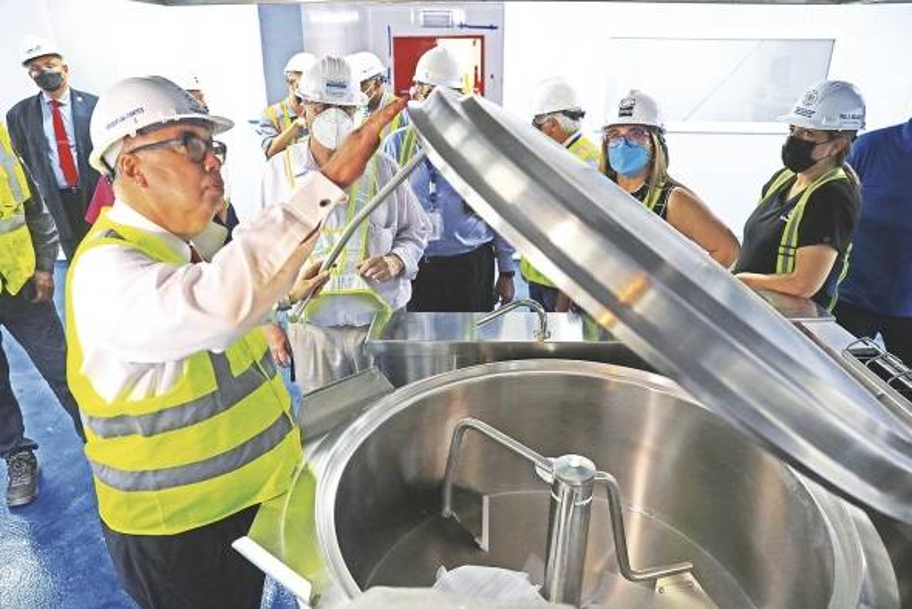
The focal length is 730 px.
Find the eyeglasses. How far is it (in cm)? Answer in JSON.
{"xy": [189, 147], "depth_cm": 134.6}
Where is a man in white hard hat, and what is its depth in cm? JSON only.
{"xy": [368, 246], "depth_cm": 233.5}
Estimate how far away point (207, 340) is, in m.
1.21
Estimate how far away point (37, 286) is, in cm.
259.2
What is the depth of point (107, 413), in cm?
135.0
